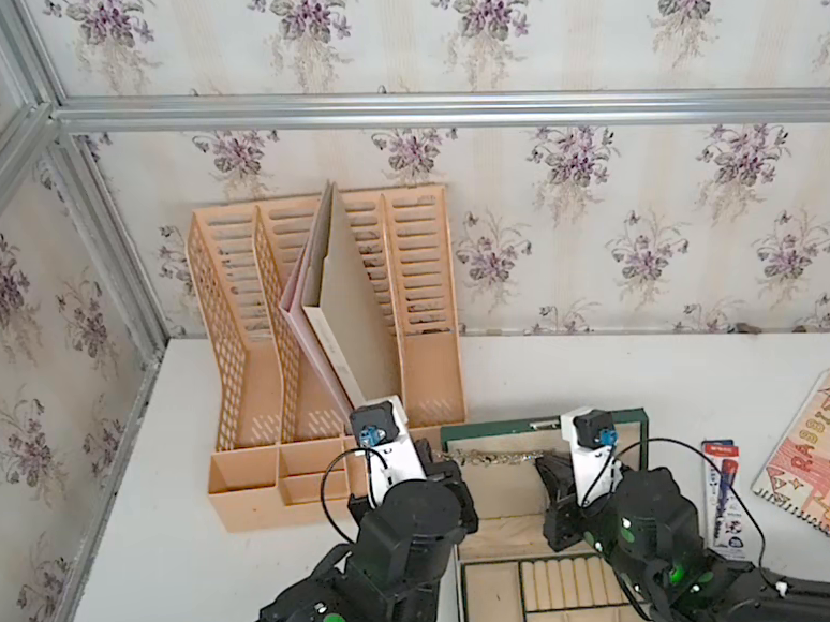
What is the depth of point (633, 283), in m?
1.214
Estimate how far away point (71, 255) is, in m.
1.057
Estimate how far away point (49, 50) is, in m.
0.921
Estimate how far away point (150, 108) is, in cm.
96.2
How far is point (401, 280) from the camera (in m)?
1.127
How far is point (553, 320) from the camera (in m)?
1.250
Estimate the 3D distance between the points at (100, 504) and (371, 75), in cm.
68.1
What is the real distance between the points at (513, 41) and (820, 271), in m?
0.592
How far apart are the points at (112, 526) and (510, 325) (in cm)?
64.4
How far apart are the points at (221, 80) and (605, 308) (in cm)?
62.7
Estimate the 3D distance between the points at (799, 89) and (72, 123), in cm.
90.4
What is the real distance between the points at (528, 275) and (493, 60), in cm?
32.6
